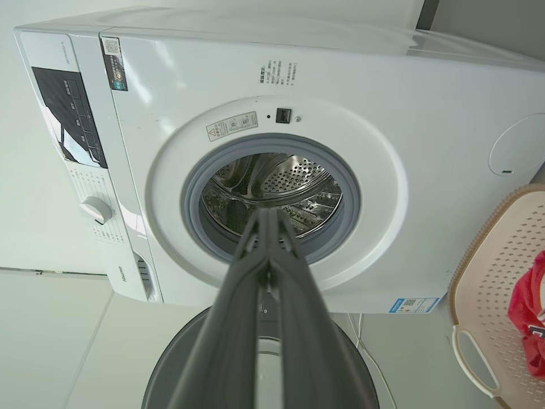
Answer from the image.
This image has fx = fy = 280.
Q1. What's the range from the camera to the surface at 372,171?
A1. 48.3cm

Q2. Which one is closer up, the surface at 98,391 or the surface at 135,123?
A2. The surface at 135,123

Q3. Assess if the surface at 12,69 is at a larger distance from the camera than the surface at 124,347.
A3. No

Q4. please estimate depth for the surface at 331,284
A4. 66.1cm

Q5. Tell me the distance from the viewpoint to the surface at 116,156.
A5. 44.1cm

